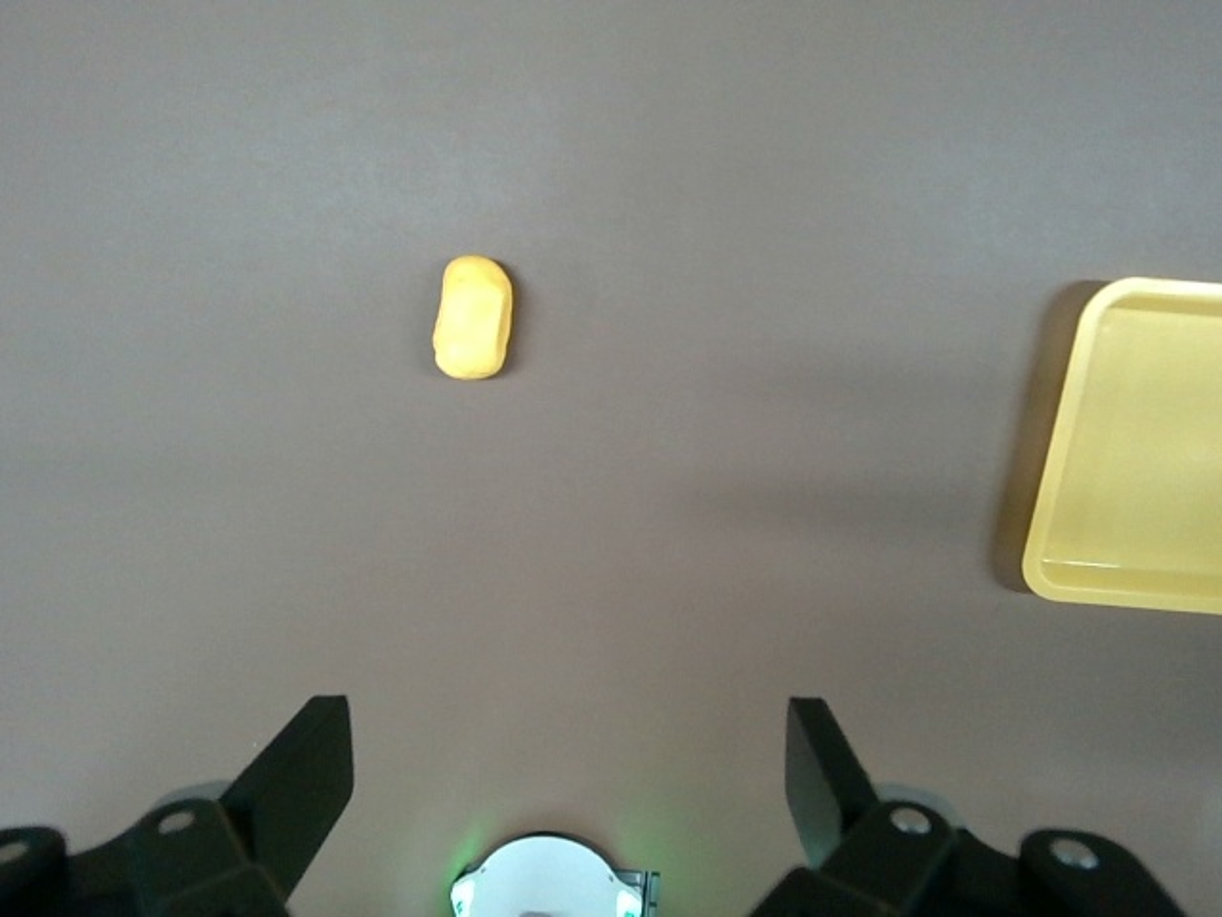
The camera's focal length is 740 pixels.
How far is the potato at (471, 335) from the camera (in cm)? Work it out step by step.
True span: about 9.1 cm
Opposite edges: (463, 378), (486, 258)
Span in the image = sqrt((486 - 463)^2 + (378 - 258)^2) = 122 px
Depth = focal length * true span / span in the image = 740 * 9.1 / 122 = 55.2 cm
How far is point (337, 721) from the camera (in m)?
0.145
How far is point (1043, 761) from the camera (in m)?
0.668
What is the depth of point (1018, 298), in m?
0.572
